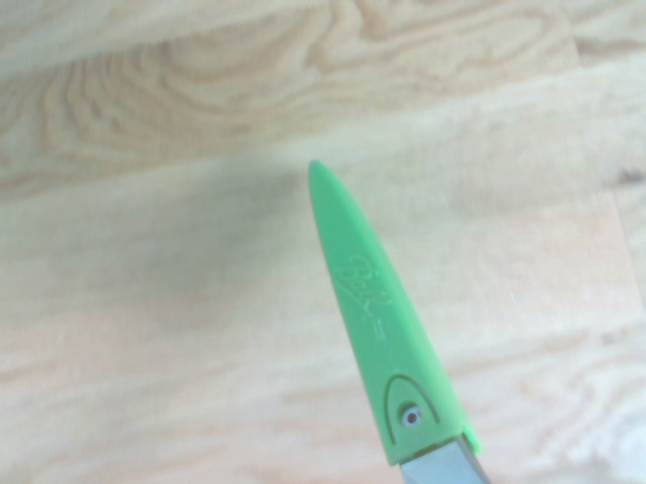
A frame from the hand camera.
The surface at (390, 67) appears at a camera distance of 24.0 cm.
From the surface at (390, 67) to the surface at (183, 194) it is 9.5 cm.
The distance between the lens and the surface at (370, 116) is 24.0 cm.
